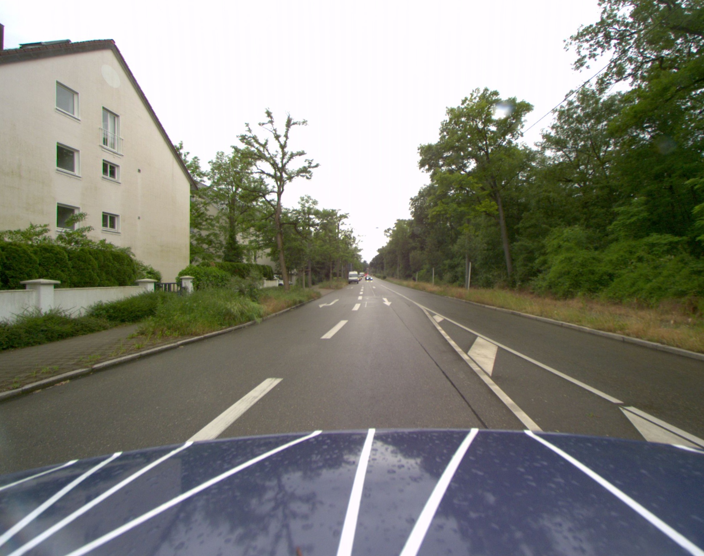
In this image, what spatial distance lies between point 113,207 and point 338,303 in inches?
501

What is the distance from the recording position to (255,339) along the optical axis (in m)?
8.46

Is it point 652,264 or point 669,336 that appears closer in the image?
point 669,336

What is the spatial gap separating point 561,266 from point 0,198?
2587 centimetres

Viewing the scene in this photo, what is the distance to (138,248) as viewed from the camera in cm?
1820

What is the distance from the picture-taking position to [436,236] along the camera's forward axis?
51280mm

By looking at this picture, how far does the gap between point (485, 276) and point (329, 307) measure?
2034 centimetres

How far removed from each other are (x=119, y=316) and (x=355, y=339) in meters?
7.64

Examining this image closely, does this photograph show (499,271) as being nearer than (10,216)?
No

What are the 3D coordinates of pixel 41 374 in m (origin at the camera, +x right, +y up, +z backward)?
(-5.16, -1.62, -5.50)

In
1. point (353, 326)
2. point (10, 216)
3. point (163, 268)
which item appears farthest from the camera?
point (163, 268)

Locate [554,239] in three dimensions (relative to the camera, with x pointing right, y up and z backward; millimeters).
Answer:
(13716, 2556, -19530)

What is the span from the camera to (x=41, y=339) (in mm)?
7645

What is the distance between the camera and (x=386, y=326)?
9711 millimetres

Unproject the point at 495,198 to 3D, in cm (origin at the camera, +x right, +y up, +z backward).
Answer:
(1385, 762, -2815)

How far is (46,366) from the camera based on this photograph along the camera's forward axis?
602cm

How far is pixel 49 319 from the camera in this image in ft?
27.7

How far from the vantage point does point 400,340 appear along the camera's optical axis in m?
7.57

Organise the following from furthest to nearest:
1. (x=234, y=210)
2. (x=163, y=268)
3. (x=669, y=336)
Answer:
(x=234, y=210)
(x=163, y=268)
(x=669, y=336)

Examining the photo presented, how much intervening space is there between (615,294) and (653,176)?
12107 mm

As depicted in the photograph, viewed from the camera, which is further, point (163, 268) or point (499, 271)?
point (499, 271)

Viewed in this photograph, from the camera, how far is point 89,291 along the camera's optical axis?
33.8 feet

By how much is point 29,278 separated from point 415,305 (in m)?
14.2
